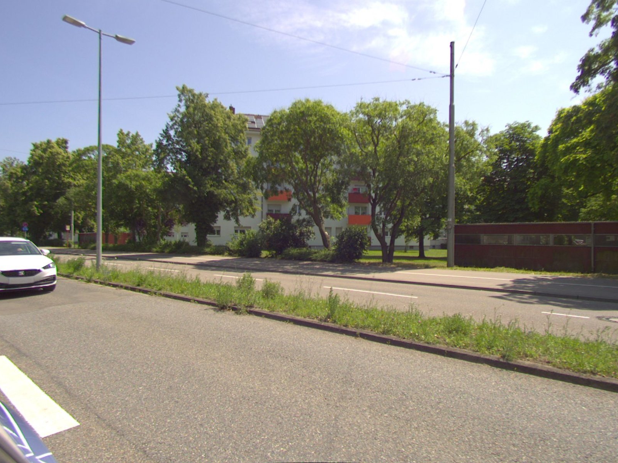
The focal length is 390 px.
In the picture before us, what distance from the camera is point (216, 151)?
2973 centimetres

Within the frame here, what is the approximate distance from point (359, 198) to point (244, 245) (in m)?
23.9

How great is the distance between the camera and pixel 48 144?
62.4 metres

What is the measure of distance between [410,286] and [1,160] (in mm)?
96239

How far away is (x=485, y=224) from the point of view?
765 inches

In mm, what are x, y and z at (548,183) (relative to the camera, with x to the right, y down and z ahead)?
(16080, -3131, 25472)

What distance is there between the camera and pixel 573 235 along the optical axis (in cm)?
1687

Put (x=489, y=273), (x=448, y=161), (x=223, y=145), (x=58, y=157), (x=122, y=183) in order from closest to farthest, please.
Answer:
(x=489, y=273) → (x=448, y=161) → (x=223, y=145) → (x=122, y=183) → (x=58, y=157)

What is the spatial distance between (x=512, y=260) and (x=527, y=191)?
421 inches

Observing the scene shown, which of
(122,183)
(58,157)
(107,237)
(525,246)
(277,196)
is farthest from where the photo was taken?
(58,157)

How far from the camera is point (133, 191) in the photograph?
123 feet

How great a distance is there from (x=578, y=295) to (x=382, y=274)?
6056 mm

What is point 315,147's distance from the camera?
23.5 metres

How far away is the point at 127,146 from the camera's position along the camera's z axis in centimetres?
4055

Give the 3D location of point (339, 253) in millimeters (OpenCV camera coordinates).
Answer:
(1732, 1224, 21742)

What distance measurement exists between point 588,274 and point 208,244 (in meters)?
25.6

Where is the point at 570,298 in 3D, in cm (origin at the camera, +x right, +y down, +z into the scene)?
(572, 143, 829)

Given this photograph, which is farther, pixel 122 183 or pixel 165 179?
pixel 122 183

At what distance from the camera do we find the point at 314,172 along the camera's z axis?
2410cm

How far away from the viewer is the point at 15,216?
233 ft

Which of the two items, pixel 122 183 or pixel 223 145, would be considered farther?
pixel 122 183

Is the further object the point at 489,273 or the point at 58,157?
the point at 58,157

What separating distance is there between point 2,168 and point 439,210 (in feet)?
286
